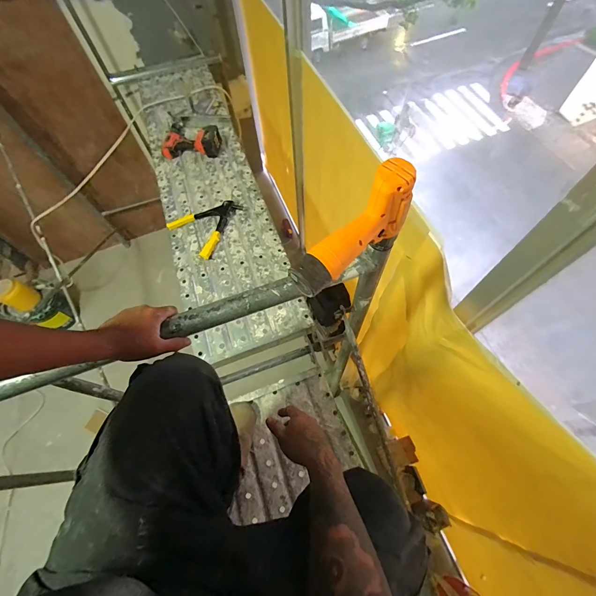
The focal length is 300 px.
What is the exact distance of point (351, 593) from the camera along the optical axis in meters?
0.343

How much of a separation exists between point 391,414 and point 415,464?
0.269 m

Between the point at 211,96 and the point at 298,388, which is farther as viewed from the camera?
the point at 211,96

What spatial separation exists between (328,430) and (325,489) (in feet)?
1.225

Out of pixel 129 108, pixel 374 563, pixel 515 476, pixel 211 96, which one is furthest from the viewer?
pixel 129 108

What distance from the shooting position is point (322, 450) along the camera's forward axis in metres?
0.473

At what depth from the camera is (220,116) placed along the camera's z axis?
4.590 feet

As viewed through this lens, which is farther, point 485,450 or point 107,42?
point 107,42

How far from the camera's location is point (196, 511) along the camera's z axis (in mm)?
403

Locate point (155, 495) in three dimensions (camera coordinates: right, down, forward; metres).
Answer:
(-0.183, 0.253, 0.387)

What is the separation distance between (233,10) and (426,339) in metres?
2.024

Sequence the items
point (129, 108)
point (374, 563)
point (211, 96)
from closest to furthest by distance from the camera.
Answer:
1. point (374, 563)
2. point (211, 96)
3. point (129, 108)

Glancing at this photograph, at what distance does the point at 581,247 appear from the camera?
431mm

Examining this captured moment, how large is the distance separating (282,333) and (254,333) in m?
0.086

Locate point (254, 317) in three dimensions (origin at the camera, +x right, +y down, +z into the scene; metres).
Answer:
(-0.138, 0.063, 0.953)

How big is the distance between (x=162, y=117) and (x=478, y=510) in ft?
6.535

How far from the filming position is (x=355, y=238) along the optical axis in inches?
15.35

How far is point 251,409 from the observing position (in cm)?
80.6

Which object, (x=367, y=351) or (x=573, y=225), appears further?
(x=367, y=351)

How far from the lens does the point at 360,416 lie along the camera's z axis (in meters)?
1.739

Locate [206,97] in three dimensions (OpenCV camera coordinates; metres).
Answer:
(-0.441, -0.965, 1.456)

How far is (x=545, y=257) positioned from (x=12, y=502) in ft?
9.549

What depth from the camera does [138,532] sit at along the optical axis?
0.374 metres
